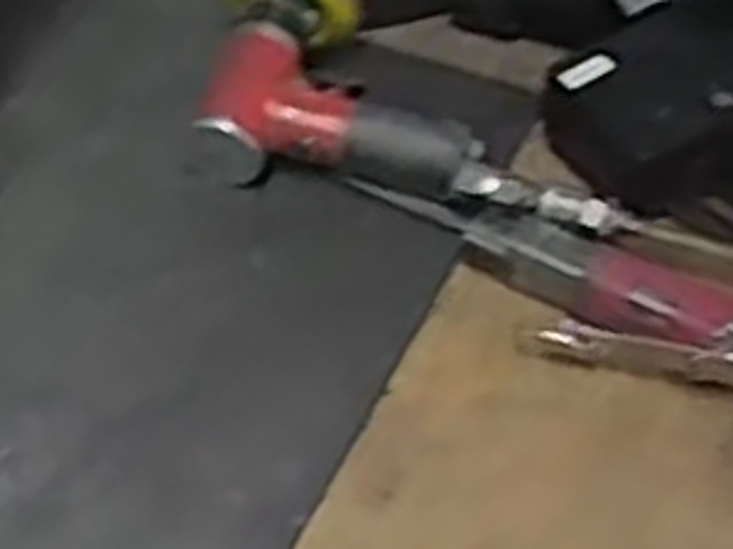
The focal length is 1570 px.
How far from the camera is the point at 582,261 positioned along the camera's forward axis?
713 millimetres

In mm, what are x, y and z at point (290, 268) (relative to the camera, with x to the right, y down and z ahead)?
(-35, -3, 720)

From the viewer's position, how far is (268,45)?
746 millimetres

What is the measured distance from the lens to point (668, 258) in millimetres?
727

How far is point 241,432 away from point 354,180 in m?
0.156

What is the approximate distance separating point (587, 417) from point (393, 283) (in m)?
0.109

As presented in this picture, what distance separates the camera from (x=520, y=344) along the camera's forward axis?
0.697 meters

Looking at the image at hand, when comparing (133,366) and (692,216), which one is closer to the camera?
(133,366)

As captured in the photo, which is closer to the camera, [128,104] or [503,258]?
[503,258]

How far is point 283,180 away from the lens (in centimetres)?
75.1

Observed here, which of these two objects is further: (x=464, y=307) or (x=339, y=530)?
(x=464, y=307)

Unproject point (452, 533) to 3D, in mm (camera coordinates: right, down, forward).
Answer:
(34, 105, 637)

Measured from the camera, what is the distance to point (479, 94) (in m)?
0.827

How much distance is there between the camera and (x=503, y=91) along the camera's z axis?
0.828 meters

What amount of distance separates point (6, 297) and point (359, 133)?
0.183 metres

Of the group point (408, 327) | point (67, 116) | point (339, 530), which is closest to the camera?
point (339, 530)

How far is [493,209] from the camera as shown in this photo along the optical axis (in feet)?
2.393

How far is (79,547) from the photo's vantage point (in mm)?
608

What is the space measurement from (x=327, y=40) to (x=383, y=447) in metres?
0.241

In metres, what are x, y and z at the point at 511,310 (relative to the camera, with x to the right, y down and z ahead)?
(0.064, 0.016, 0.714)

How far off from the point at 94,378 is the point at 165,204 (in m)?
0.112

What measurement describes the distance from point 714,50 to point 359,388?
25.5 cm

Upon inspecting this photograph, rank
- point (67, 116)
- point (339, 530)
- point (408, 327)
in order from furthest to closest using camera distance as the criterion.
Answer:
point (67, 116) > point (408, 327) > point (339, 530)
